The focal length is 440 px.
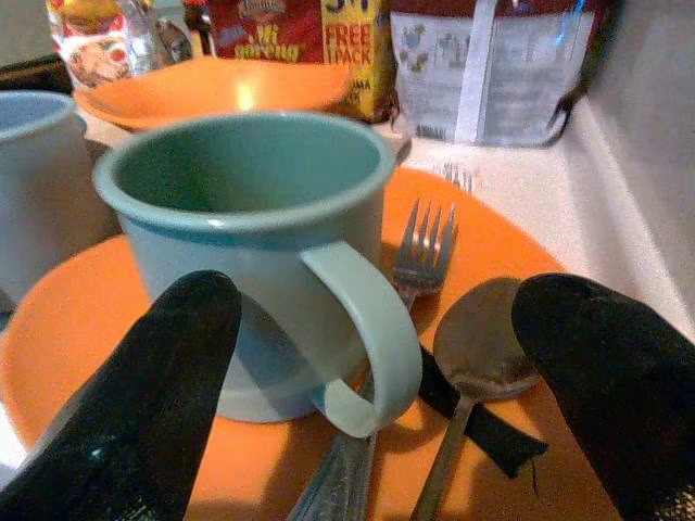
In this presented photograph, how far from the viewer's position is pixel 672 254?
0.529 ft

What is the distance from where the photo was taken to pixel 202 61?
398mm

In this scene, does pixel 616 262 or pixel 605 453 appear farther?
pixel 616 262

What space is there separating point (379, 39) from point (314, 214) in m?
0.332

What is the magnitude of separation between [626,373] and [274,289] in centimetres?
7.4

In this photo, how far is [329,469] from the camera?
12.0cm

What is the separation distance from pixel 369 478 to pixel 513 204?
0.202 metres

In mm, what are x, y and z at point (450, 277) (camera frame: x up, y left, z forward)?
(-9, -47, 199)

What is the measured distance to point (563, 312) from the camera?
8.1 cm

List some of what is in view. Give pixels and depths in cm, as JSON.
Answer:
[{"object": "green mug", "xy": [254, 250], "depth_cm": 10.0}, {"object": "orange plate", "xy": [64, 326], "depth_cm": 16.9}, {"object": "fork", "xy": [418, 254], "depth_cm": 21.1}, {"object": "spoon", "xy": [472, 358], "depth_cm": 15.2}]

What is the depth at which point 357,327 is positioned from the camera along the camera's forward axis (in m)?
0.091

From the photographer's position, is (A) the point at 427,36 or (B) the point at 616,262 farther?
(A) the point at 427,36

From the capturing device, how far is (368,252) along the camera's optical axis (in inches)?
4.81

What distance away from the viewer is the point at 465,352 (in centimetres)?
15.4

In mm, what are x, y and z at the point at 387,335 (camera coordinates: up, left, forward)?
(-17, -8, 91)

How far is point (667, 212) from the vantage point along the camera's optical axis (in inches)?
6.82

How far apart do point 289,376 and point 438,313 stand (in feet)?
0.262

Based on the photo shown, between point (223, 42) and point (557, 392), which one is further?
point (223, 42)
